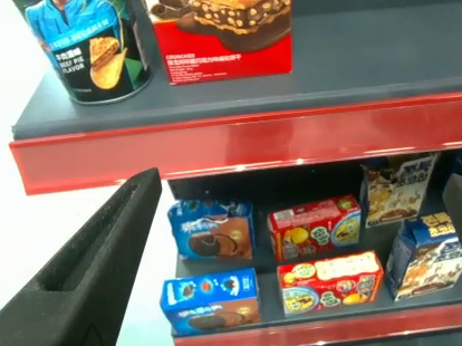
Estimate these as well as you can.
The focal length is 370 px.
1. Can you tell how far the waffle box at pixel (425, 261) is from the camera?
50.2 cm
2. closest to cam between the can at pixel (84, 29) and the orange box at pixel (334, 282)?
The can
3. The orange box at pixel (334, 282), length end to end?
14.7 cm
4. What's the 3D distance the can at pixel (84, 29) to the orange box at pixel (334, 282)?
42.3 cm
